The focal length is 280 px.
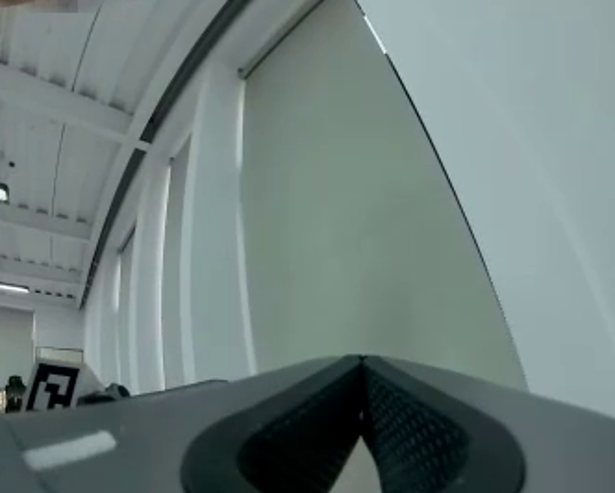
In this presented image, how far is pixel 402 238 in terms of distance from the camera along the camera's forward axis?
55.9cm

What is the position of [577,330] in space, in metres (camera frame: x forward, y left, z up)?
(0.185, -0.248, -0.087)

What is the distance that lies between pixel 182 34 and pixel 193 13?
0.13 metres

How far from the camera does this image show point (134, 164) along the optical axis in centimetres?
204.6

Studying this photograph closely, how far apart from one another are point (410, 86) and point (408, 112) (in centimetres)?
24.7

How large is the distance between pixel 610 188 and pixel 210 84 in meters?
1.41

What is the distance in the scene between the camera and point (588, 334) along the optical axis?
0.18 m

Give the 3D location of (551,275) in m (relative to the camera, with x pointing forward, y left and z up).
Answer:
(0.211, -0.237, -0.033)

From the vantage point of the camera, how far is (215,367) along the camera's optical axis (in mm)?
730

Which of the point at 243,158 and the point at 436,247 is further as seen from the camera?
the point at 243,158

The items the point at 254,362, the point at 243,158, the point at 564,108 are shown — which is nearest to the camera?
the point at 564,108

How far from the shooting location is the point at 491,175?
0.27m

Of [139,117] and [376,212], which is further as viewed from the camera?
[139,117]

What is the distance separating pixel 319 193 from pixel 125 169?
206.2 cm

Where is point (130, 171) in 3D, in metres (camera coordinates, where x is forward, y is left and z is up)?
(2.110, 1.443, 0.574)

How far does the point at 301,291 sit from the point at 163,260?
111.2cm

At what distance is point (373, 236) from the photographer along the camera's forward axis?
614 millimetres

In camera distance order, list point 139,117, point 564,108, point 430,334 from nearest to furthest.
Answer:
point 564,108 → point 430,334 → point 139,117

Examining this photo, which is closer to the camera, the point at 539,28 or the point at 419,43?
the point at 539,28

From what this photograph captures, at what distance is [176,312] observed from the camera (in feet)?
4.26

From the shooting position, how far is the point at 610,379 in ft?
0.50

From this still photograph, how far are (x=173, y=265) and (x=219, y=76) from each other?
3.128 ft

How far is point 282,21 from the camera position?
3.568ft
